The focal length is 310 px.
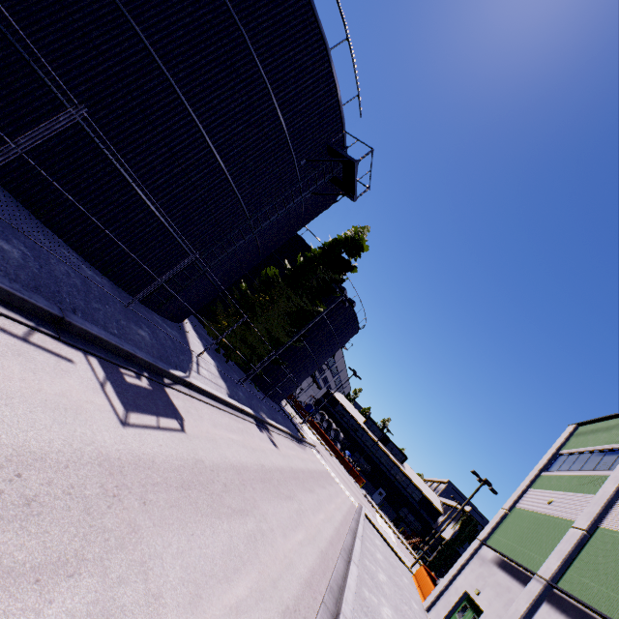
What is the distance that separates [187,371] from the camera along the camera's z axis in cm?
1262

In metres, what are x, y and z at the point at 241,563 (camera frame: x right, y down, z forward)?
(-1.25, 4.65, 5.67)

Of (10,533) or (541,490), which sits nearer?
(10,533)

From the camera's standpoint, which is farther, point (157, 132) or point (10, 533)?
point (157, 132)

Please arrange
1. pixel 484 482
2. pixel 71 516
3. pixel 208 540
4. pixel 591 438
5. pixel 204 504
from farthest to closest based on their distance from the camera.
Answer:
pixel 484 482 → pixel 591 438 → pixel 204 504 → pixel 208 540 → pixel 71 516

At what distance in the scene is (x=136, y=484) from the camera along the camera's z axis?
4812 millimetres

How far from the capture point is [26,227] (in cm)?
839

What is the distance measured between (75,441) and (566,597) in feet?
52.6

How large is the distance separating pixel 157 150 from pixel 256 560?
478 inches

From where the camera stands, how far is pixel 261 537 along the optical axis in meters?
7.16

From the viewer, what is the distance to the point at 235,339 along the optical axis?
73.8ft

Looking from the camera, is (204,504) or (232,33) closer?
(204,504)

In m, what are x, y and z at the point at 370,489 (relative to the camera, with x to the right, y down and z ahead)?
(11.86, 34.84, 59.78)

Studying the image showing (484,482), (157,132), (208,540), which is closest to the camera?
(208,540)

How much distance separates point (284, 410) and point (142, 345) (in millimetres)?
26017

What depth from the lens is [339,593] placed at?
858 centimetres

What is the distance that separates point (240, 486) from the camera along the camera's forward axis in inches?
325

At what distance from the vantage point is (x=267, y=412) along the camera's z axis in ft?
74.5

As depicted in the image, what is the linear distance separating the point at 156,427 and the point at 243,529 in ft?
9.47

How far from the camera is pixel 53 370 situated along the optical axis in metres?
5.10

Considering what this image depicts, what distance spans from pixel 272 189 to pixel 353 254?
560 inches

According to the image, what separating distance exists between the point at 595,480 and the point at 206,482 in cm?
1810

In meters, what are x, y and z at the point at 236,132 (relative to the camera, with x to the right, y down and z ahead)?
(-2.79, -6.74, 11.81)
